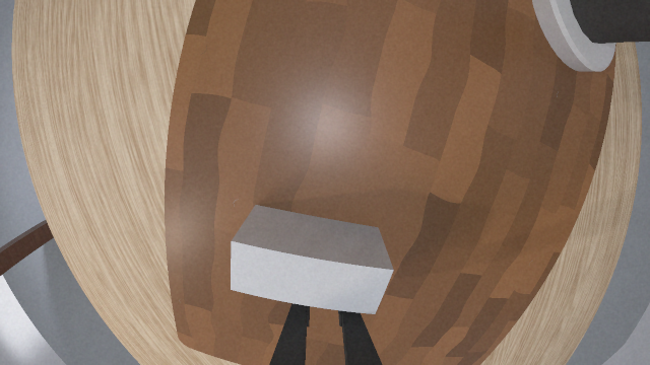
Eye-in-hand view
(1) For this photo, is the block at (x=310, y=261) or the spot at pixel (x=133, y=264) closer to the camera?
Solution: The block at (x=310, y=261).
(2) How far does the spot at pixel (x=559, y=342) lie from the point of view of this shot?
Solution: 208 mm.
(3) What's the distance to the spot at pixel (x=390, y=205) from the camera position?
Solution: 146 mm.
